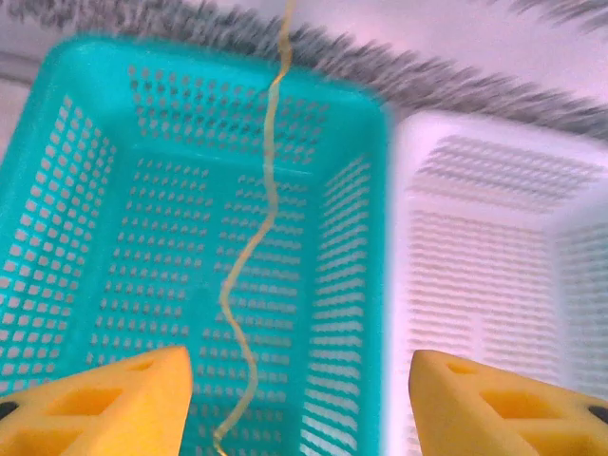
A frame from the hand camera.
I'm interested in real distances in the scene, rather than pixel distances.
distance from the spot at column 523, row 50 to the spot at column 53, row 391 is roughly 38.7cm
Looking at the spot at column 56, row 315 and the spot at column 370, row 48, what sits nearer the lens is the spot at column 56, row 315.
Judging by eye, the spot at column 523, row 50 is 31.3cm from the camera.
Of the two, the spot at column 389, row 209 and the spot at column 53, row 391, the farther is the spot at column 389, row 209.
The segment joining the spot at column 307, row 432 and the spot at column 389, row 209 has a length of 18.8cm.
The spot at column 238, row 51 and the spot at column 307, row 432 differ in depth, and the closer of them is the spot at column 307, row 432.
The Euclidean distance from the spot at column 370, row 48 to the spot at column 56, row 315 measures 34.3cm.
